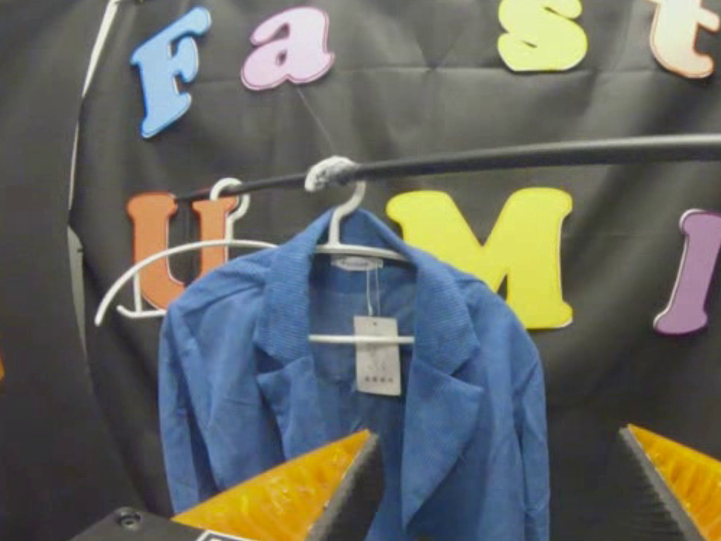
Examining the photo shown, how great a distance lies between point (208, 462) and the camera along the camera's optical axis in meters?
0.47

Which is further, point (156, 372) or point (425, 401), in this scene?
point (156, 372)

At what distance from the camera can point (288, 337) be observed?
431 mm

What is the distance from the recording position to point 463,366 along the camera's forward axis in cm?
43.0

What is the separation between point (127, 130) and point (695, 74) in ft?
4.48

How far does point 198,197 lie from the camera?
2.920ft

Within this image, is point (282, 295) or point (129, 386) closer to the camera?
point (282, 295)

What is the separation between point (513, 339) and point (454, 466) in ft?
0.56

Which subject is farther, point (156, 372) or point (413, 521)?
point (156, 372)

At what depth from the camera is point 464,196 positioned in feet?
2.81

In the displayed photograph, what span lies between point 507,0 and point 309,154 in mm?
585

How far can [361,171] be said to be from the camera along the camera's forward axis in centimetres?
41.6

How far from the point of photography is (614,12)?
753 mm

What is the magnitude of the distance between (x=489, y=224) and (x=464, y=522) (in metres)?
0.60

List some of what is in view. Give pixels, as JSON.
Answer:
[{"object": "jacket", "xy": [354, 421]}]

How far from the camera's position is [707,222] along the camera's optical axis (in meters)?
0.69

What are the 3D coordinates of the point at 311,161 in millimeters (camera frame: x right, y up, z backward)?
(-112, 254, -939)

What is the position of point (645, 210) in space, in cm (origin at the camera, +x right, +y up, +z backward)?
(53.8, 13.2, -74.6)
